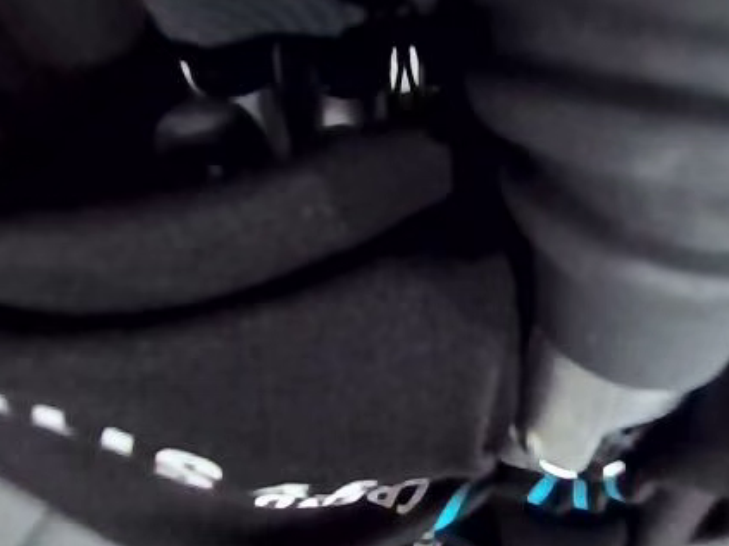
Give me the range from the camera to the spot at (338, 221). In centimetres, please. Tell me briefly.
Maybe 7.5 cm.
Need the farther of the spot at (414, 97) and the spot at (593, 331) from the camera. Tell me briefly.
The spot at (414, 97) sits farther back.
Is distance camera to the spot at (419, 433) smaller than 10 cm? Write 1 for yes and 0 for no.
1
